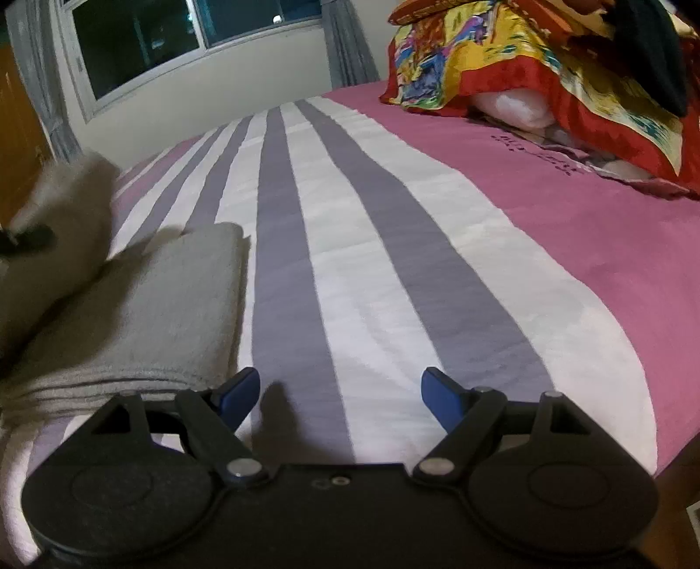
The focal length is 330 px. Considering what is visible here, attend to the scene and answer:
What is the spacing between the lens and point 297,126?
62.5 cm

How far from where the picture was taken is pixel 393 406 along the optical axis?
146mm

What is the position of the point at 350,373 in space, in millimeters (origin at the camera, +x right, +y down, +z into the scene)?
(4, 38, 165)

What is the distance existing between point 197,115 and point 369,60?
3.549ft

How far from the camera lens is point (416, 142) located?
0.410m

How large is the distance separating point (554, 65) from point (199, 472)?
52.6cm

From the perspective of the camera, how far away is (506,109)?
371 mm

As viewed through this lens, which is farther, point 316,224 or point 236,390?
point 316,224

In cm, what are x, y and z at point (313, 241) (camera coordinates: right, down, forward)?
(-2.4, -4.7, 26.0)

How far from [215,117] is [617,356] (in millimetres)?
2087

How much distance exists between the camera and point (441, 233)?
0.769 feet

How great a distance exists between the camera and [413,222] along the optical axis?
251mm

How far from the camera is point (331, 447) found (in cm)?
13.6

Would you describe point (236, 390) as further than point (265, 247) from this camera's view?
No

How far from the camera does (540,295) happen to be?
0.558ft

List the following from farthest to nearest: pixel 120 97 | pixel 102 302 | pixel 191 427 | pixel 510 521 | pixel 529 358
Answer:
pixel 120 97 → pixel 102 302 → pixel 529 358 → pixel 191 427 → pixel 510 521

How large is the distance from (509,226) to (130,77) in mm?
2240

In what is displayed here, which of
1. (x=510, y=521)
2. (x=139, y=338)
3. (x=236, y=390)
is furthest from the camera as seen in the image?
(x=139, y=338)

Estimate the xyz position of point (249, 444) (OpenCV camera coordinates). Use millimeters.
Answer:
(-46, 71, 144)

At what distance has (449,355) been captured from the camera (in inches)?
6.18

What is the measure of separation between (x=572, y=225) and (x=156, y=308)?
0.340 meters

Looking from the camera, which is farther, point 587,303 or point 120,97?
point 120,97

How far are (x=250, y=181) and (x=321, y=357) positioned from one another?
32.1 cm
